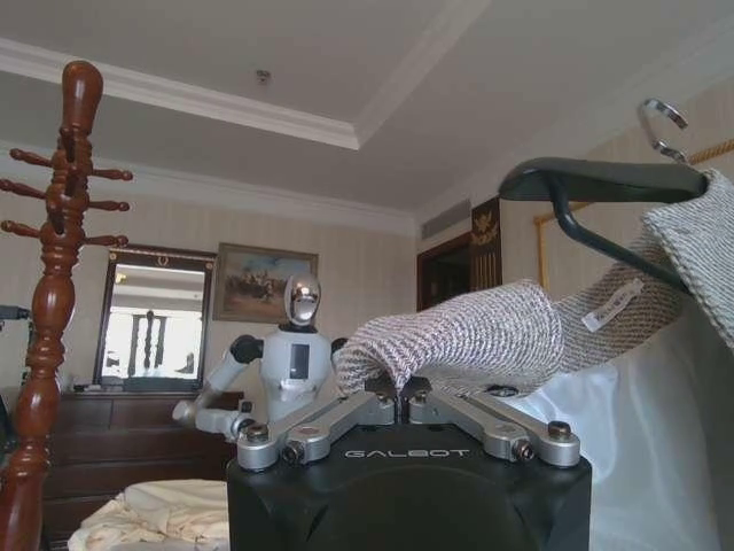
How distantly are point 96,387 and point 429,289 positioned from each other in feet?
8.781

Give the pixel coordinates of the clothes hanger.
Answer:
(608, 178)

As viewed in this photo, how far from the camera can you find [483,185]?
3376mm

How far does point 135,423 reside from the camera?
2.737 metres

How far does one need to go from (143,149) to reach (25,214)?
3.013ft

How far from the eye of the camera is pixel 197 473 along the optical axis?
2.822 m

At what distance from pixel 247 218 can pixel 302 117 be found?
112.4 centimetres

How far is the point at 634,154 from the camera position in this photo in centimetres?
227.6

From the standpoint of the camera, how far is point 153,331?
3.232m

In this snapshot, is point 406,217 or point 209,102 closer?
point 209,102

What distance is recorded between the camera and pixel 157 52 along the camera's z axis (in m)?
2.336

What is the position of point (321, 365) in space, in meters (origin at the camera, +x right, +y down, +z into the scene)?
(-0.196, 0.344, 1.865)

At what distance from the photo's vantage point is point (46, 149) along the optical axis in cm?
314.1

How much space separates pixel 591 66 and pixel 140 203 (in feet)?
10.164

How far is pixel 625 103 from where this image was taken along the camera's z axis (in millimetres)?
2335

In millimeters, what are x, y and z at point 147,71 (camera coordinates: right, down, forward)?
(-1238, -1173, 2497)

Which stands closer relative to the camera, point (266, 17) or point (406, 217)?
point (266, 17)

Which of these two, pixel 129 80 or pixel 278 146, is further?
pixel 278 146
